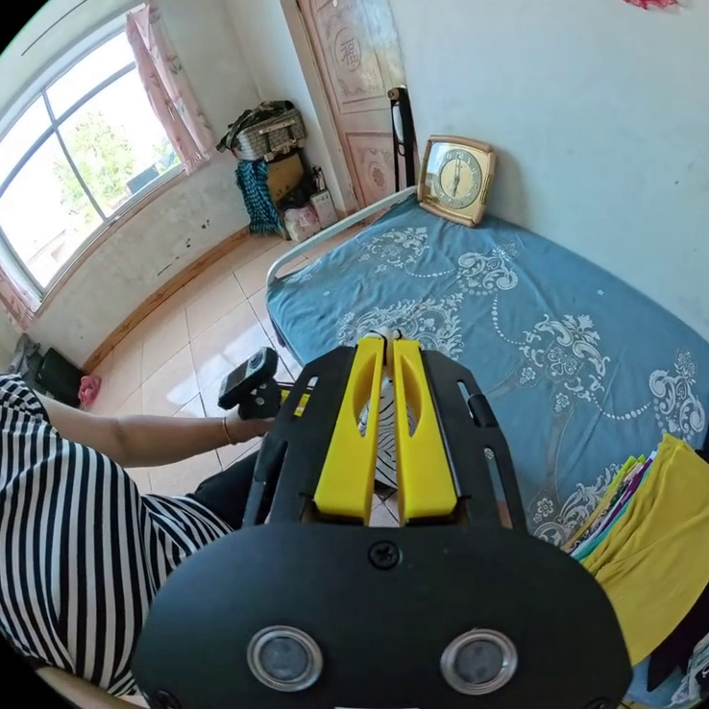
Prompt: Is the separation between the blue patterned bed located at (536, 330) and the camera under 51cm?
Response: Nope

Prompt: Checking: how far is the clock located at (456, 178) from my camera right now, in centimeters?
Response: 117.0cm

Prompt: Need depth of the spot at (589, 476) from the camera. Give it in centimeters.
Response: 50.3cm

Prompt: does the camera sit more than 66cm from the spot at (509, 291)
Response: Yep

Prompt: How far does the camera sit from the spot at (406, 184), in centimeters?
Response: 163.9cm

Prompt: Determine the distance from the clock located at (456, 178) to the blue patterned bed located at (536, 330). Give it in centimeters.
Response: 93.3cm

